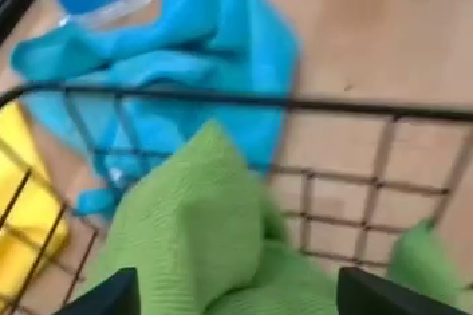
For the gripper to line up with the blue towel at x=219, y=46, what vertical move in the gripper frame is needed?
A: up by 66 millimeters
B: down by 66 millimeters
A: up by 66 millimeters
How far does the hand need to go straight ahead to be even with the blue towel at x=219, y=46?
A: 254 millimeters
B: 422 millimeters
A: 254 millimeters
